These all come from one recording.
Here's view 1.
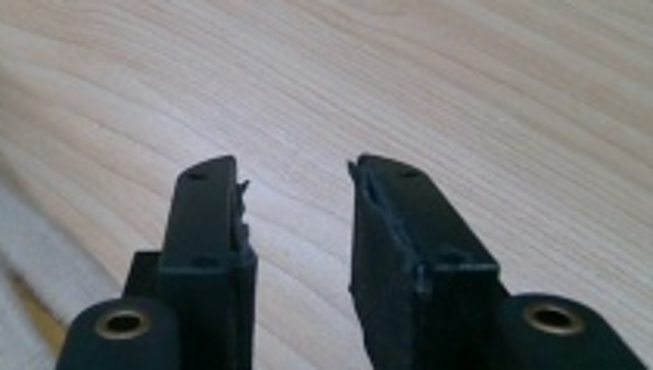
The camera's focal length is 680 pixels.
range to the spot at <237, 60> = 27.2 cm
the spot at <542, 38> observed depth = 28.1 cm
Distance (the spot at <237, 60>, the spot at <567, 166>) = 12.9 cm
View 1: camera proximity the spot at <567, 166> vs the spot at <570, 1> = the spot at <567, 166>
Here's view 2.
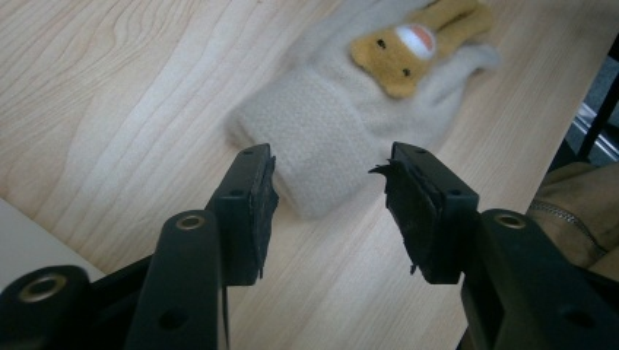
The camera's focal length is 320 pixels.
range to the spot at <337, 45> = 16.3 cm
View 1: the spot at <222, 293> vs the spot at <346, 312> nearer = the spot at <222, 293>
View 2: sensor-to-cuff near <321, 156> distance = 15.5 cm
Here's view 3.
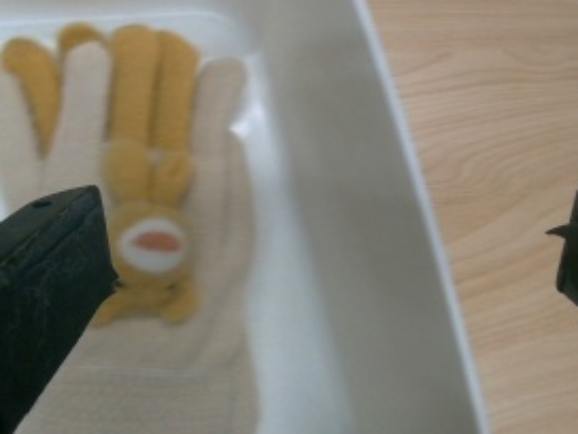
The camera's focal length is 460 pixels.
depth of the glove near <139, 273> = 19.9 cm
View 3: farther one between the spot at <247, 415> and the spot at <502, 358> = the spot at <502, 358>
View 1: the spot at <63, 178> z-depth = 23.8 cm
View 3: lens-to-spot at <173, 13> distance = 24.4 cm
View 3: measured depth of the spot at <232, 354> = 20.9 cm
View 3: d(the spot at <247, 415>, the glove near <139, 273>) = 7.9 cm
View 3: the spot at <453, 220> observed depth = 26.3 cm
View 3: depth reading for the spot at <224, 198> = 22.5 cm
